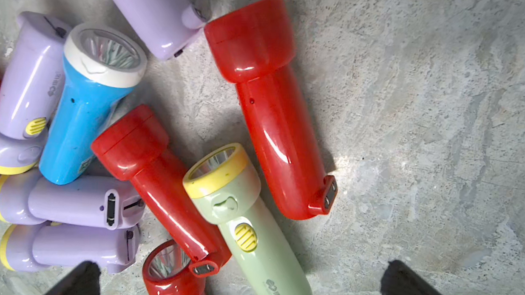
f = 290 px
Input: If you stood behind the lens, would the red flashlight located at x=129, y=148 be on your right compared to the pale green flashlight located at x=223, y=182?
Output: No.
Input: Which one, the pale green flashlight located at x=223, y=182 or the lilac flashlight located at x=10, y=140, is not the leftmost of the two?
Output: The pale green flashlight.
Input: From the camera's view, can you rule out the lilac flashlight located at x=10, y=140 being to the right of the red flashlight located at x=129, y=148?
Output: Yes.
